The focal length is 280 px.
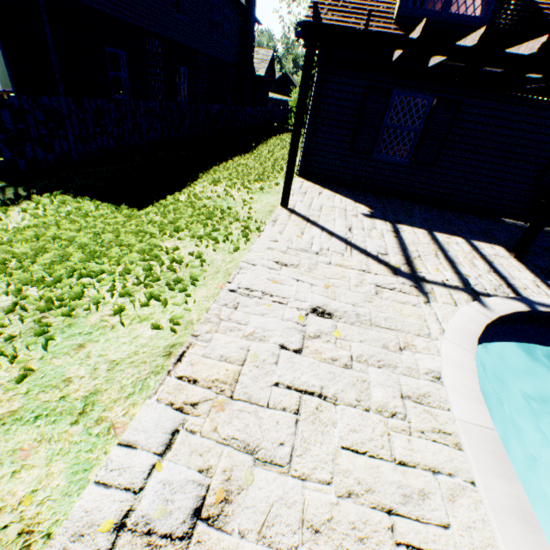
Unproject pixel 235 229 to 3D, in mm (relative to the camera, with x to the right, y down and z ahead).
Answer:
(-698, -788, 4801)

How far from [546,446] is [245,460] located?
20.5 feet

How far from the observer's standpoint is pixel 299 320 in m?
2.98

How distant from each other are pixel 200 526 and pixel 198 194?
17.9 feet

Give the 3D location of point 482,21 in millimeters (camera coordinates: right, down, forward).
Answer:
(4732, -5790, 6270)

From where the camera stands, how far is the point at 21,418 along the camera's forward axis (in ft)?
6.04

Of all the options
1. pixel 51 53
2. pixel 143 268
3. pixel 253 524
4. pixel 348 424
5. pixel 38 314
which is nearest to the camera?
pixel 253 524

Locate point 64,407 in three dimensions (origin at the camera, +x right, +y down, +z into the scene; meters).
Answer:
(-1.48, 0.94, 1.94)

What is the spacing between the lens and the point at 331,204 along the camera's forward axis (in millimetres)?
6715

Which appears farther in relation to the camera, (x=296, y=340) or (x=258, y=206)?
(x=258, y=206)

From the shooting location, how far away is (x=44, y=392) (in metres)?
2.01

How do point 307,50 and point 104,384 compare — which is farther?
point 307,50

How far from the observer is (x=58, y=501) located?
152 centimetres

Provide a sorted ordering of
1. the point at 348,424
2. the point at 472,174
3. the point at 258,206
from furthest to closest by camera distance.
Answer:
the point at 472,174
the point at 258,206
the point at 348,424

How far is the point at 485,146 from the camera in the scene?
7266mm

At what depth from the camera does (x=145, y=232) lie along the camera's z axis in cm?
412

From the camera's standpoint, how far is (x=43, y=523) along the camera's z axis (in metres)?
1.44

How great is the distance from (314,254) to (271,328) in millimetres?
1859

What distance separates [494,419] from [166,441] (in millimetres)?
6200

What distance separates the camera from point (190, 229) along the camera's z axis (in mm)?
4465

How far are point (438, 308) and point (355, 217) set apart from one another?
309 centimetres

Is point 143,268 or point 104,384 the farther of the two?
point 143,268

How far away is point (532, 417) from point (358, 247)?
4.58 meters
